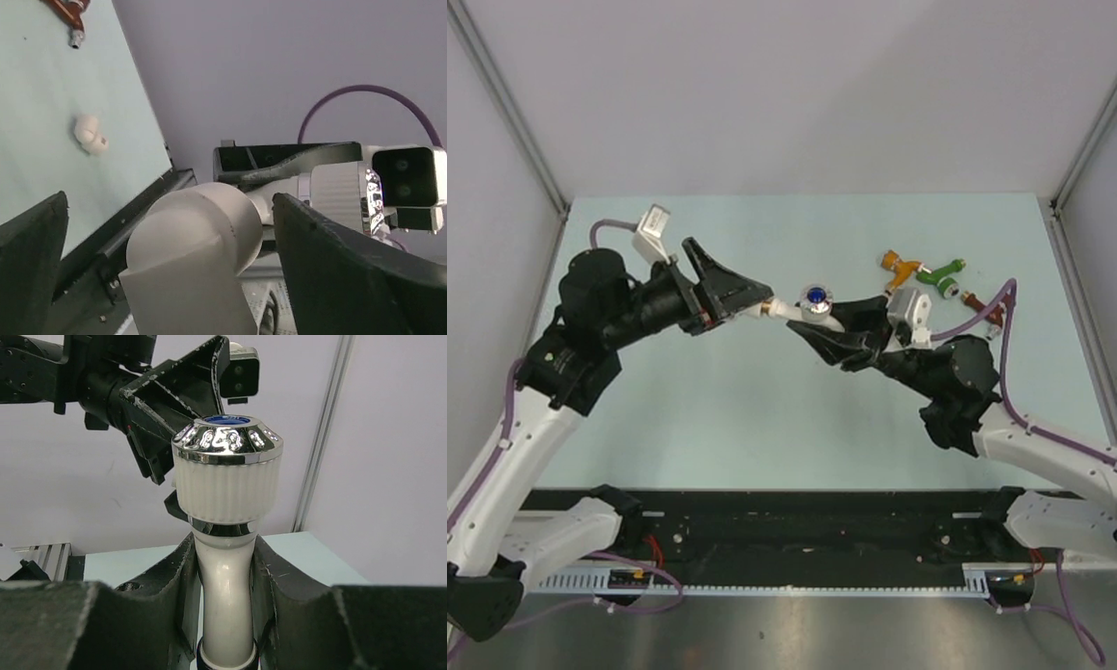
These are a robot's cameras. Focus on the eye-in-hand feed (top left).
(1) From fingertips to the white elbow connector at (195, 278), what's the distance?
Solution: 1.8 inches.
